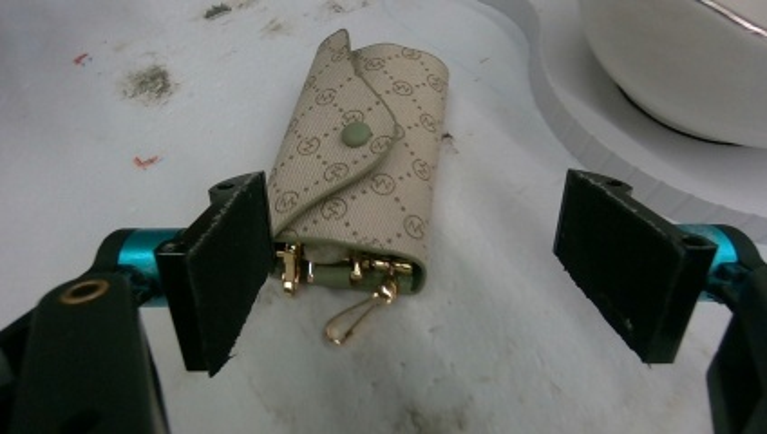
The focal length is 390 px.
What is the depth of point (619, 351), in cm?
12.5
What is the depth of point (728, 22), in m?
0.101
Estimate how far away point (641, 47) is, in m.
0.126
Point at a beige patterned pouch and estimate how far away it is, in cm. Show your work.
Position in the image: (350, 187)
Edges: (276, 163), (432, 181)
Size in the image = sqrt((432 - 276)^2 + (181 - 163)^2) = 157 px
True size: about 5.6 cm
Distance = focal length * true size / size in the image = 390 * 5.6 / 157 = 13.9 cm
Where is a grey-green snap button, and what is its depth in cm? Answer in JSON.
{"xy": [355, 134], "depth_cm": 13.4}
